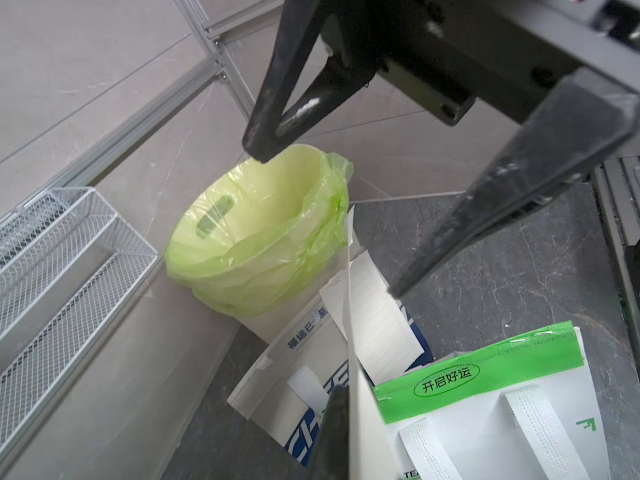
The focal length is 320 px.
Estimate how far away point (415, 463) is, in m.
0.237
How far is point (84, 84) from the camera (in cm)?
52.4
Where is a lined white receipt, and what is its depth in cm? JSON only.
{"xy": [389, 348], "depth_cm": 36.6}
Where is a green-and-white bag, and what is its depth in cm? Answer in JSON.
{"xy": [492, 418], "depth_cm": 25.2}
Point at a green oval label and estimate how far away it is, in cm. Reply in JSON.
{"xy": [444, 380], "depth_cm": 24.6}
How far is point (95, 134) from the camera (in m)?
0.536
